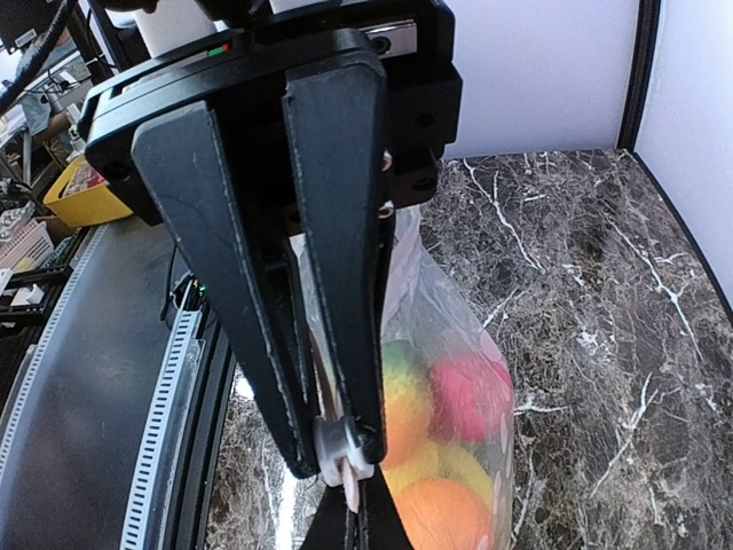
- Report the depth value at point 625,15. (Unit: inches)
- about 18.6 inches
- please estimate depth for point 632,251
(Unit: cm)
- about 48.4 centimeters
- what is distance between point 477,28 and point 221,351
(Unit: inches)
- about 25.5 inches
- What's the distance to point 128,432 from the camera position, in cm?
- about 46.3 centimeters
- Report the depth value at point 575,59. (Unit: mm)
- about 556 millimeters
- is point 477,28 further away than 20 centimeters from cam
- yes
